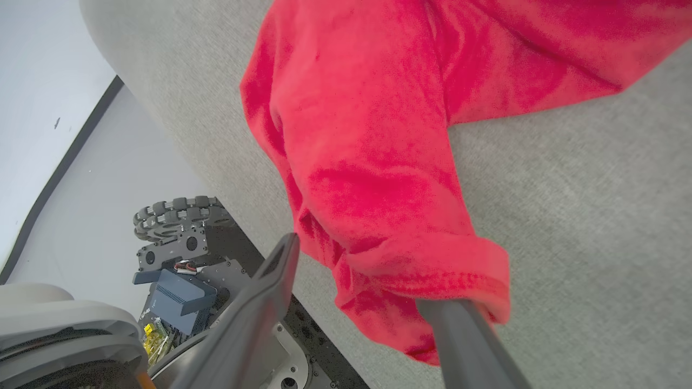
Query: Does the point at [184, 65] appear deeper in the image than the point at [631, 111]? (Y/N)
Result: Y
Query: The point at [410, 99] — depth, in metres?
Result: 0.112 metres
Query: how far is the point at [598, 168] from the point at [610, 101] in real life
I need it in metres.
Result: 0.032 metres
Query: What's the as-the-crow-flies distance from the point at [410, 99] to the point at [559, 301], in metres?
Result: 0.120 metres
Query: need distance the point at [631, 111] to the point at [485, 17]
I need it in metres.
Result: 0.081 metres
Query: What's the z-distance of the point at [598, 168] from the camera, in metres?
Result: 0.123 metres
Query: Can you tell how far the point at [485, 17] is from the camera, in metres?
Result: 0.117 metres
